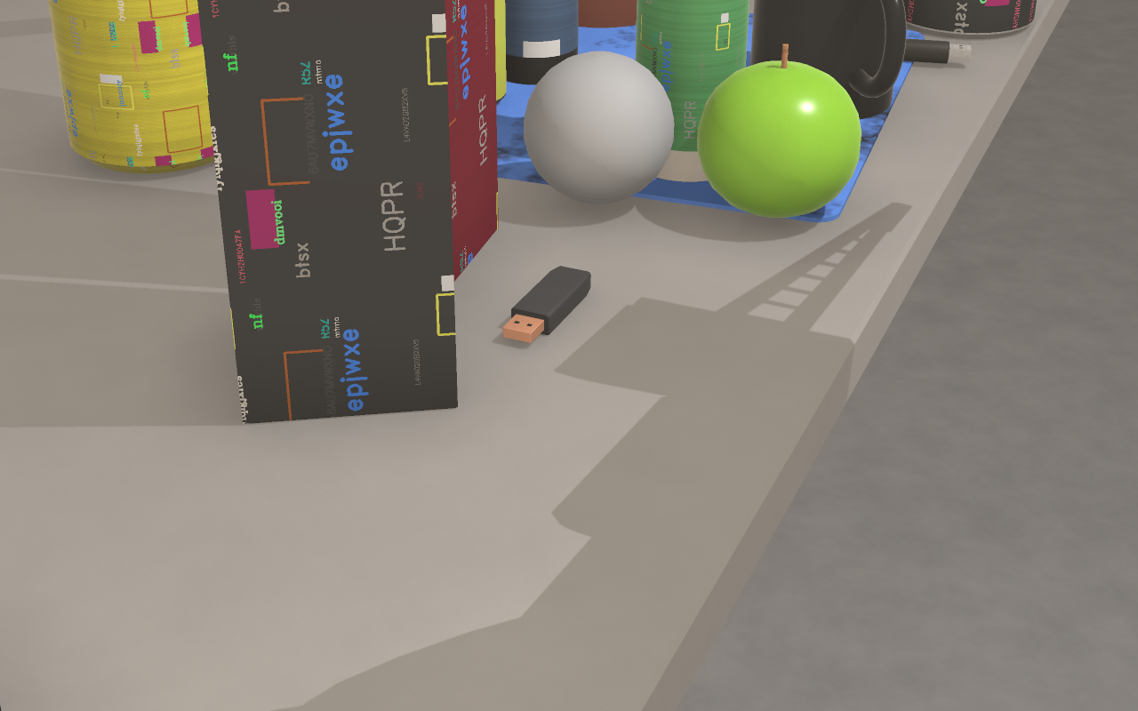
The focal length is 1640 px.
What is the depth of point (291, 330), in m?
0.558
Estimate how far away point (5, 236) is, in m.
0.707
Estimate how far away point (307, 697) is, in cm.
45.0
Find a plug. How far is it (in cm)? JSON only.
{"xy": [935, 51], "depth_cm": 89.8}
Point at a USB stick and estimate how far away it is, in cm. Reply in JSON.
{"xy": [548, 304], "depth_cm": 63.5}
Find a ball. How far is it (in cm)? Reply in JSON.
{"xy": [598, 127], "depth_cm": 69.3}
